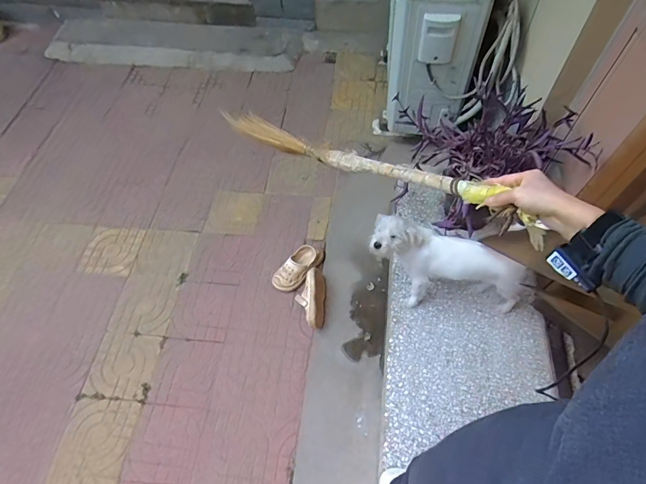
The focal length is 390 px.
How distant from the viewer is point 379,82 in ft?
7.176

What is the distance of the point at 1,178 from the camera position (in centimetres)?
208.5

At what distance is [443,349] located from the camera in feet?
4.183

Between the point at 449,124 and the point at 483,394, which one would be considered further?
the point at 449,124

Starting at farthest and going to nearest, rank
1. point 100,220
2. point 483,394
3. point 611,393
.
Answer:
point 100,220, point 483,394, point 611,393

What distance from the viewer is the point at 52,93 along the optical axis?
2391 mm

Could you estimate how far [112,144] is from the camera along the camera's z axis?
86.23 inches

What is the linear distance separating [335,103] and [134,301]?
141.6 cm

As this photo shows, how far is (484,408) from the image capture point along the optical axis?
117.3 centimetres

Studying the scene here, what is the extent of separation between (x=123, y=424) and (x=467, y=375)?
48.41 inches

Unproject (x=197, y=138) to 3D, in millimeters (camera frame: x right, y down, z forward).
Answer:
(-689, -572, 2262)

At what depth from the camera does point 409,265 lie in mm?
1260

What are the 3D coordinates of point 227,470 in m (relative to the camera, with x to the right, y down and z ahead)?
(-0.320, 0.783, 1.342)

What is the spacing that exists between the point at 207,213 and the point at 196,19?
4.694ft

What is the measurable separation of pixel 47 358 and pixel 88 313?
209mm

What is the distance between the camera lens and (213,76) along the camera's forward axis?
235.7 centimetres

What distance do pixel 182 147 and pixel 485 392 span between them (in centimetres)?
181.5

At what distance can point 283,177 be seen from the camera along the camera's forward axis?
6.322 ft

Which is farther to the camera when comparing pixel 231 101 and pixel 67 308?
pixel 231 101

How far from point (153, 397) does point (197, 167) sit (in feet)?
3.535

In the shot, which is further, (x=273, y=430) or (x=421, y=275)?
(x=273, y=430)

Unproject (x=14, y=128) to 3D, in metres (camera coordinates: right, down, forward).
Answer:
(-1.640, -0.603, 2.267)

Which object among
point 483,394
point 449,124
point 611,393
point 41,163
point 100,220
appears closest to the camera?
point 611,393
